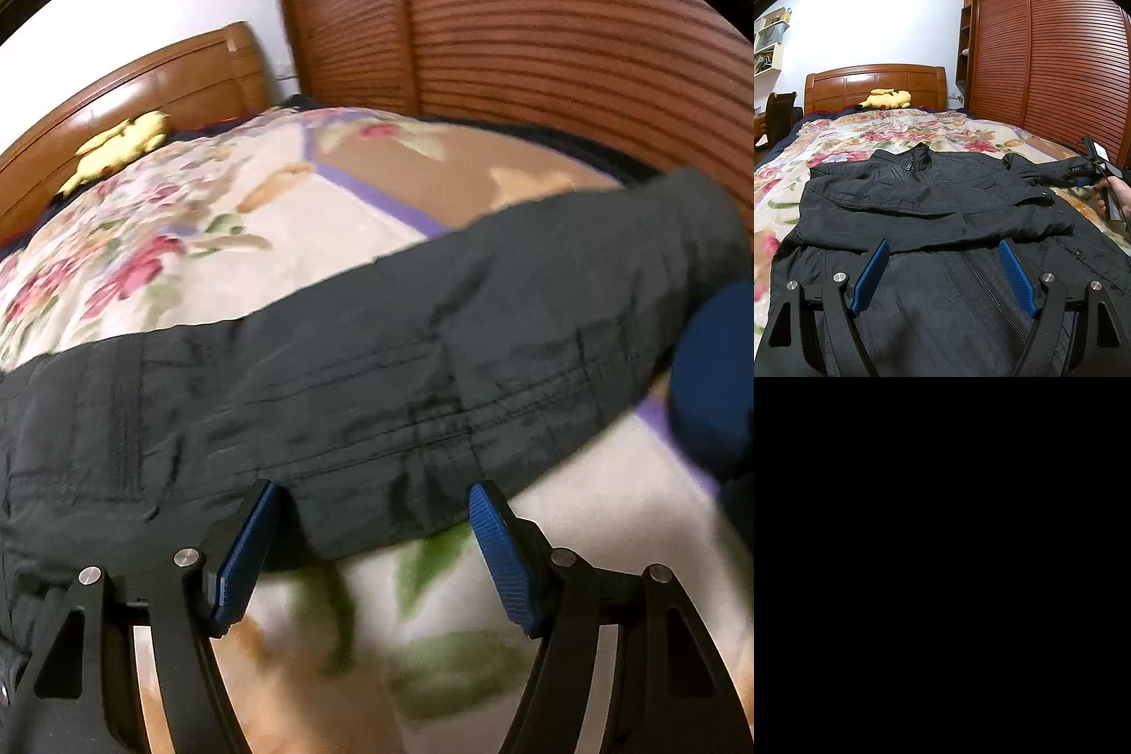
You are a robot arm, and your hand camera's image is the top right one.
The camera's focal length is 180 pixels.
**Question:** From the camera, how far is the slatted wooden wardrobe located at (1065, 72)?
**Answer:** 61.1 centimeters

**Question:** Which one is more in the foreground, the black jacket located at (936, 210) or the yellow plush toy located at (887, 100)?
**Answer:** the black jacket

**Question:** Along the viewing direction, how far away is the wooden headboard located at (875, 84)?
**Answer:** 132.8 centimeters

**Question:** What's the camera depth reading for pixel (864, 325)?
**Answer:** 11.4 centimeters

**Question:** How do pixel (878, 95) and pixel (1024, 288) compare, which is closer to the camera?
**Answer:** pixel (1024, 288)

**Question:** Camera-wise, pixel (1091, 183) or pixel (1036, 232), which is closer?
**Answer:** pixel (1036, 232)

